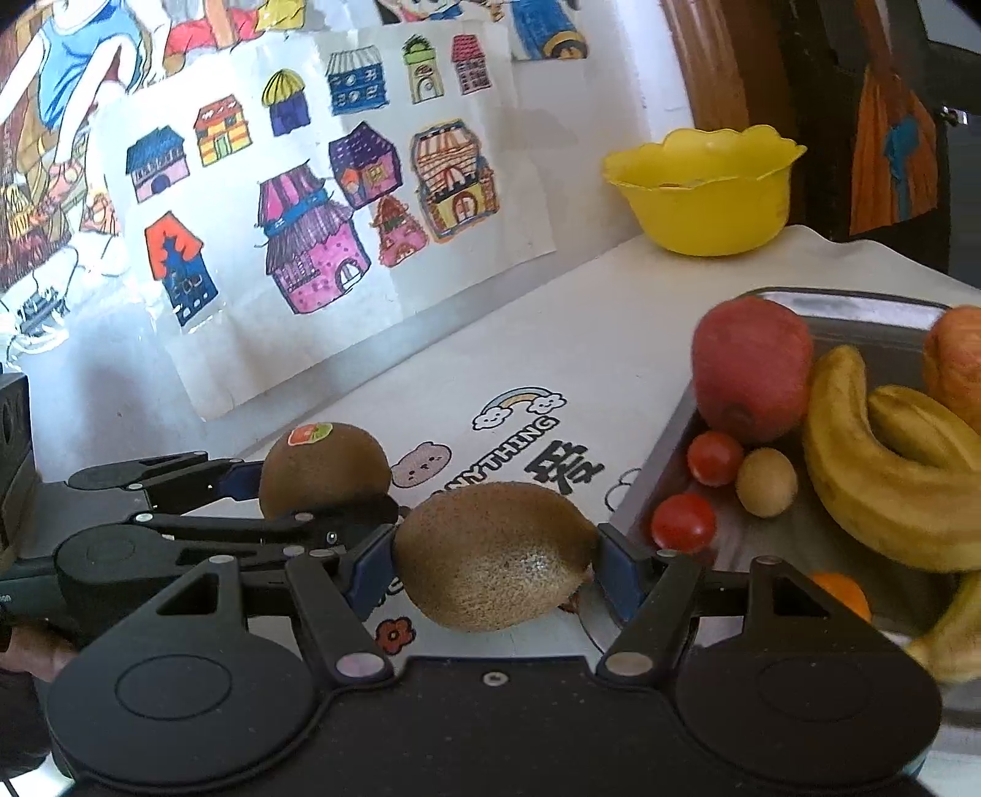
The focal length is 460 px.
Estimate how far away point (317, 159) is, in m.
0.289
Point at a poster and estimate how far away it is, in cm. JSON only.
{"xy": [305, 192], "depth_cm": 29.5}
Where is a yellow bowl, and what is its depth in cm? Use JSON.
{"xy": [706, 195], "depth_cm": 33.1}
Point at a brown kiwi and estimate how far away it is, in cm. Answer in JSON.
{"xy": [485, 557], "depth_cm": 11.3}
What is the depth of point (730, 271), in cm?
37.3
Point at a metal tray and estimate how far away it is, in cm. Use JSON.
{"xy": [870, 330], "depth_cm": 23.8}
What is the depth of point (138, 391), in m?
0.266
